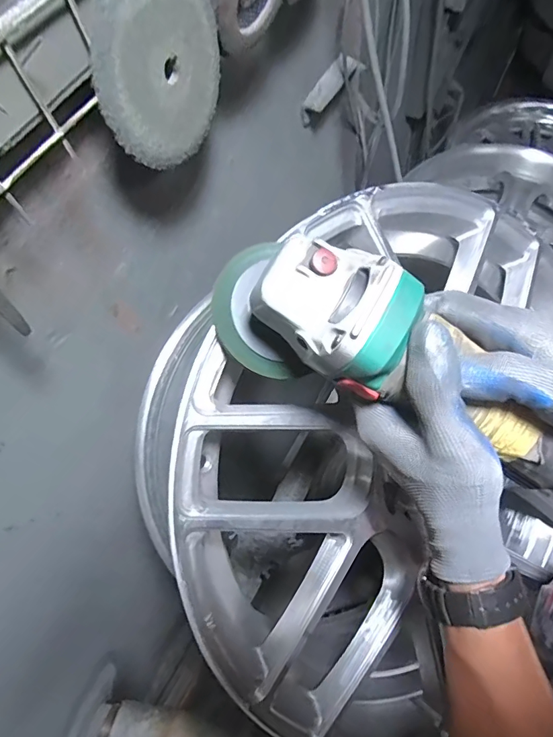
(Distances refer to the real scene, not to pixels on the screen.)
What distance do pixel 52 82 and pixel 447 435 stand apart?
325 mm

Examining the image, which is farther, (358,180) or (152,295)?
(358,180)

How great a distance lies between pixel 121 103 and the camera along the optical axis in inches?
13.02

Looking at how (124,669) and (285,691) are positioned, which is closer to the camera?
(285,691)

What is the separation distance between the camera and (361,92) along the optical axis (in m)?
0.711

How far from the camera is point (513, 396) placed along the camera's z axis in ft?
0.740

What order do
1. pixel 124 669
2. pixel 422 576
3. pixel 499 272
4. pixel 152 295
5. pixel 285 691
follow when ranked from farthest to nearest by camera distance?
pixel 124 669
pixel 152 295
pixel 499 272
pixel 285 691
pixel 422 576

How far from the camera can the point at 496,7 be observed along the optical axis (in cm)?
135.5

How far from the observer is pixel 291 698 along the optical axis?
0.344 metres

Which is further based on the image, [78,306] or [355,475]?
[78,306]

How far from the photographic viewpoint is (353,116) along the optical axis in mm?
719

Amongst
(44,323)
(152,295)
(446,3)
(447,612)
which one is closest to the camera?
(447,612)

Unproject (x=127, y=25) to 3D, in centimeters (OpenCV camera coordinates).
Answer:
(-9.4, -21.8, 31.2)

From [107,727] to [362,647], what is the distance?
0.313 m

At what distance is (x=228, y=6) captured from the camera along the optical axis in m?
0.368

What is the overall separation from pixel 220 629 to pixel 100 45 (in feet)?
1.326

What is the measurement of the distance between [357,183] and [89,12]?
1.985 feet

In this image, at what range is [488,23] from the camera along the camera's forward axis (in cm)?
139.3

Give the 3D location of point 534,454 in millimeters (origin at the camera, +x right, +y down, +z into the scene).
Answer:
(162, 55, 254)

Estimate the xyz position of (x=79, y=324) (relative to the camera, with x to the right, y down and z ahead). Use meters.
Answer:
(-0.191, -0.039, 0.450)

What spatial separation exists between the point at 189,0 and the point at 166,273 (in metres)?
0.261

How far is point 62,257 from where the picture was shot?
40.5 centimetres

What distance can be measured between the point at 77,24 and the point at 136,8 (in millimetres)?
41
